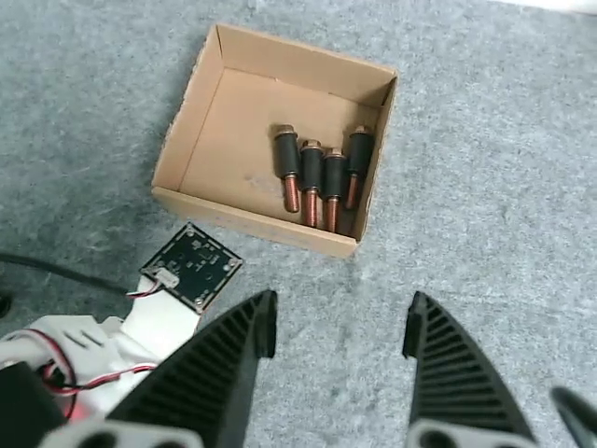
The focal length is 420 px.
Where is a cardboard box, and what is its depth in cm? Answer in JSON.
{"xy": [256, 81], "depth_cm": 38.5}
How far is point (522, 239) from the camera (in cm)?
36.0
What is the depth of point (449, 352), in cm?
10.0
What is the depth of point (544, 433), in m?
0.317
